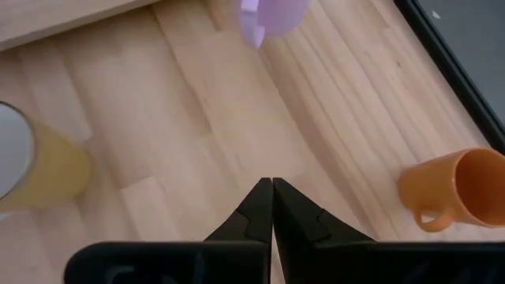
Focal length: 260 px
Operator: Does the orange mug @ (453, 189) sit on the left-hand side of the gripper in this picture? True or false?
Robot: False.
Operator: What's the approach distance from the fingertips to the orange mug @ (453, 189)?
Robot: That'd be 144 mm.
